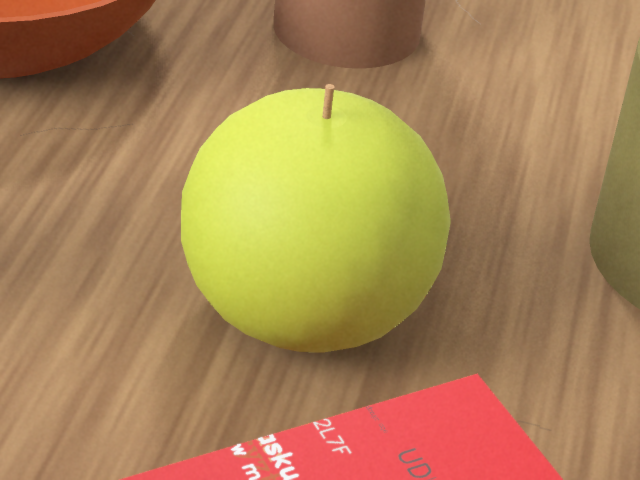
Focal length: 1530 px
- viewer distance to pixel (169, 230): 51 cm
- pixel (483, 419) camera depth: 37 cm
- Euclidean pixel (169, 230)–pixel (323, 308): 10 cm
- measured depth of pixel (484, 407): 37 cm
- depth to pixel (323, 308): 43 cm
